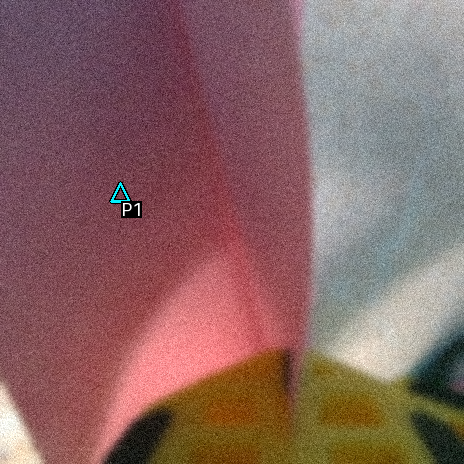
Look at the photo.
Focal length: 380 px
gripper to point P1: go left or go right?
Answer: Left.
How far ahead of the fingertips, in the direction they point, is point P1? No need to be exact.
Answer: 2 centimetres.
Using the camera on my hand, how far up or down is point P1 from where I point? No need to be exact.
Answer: Up by 4 centimetres.
